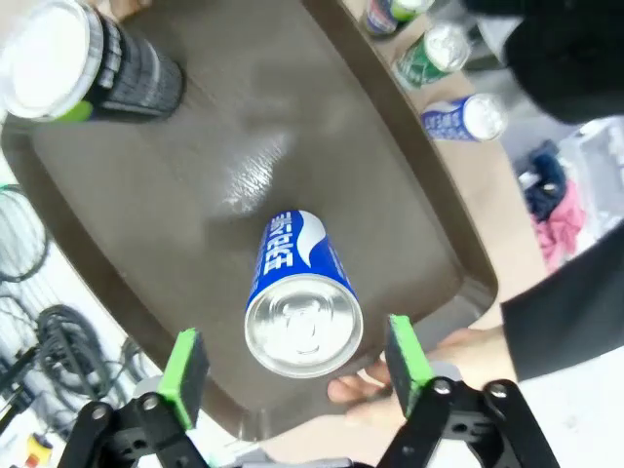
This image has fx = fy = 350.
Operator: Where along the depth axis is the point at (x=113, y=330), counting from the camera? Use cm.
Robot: Approx. 65.4 cm.
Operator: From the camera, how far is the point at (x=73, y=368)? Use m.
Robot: Approx. 0.614 m.
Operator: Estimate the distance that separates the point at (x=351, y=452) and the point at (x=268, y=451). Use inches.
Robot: Approx. 6.2 in.
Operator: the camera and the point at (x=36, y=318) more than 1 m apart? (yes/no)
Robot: No.
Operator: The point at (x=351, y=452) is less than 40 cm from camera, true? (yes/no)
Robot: No.
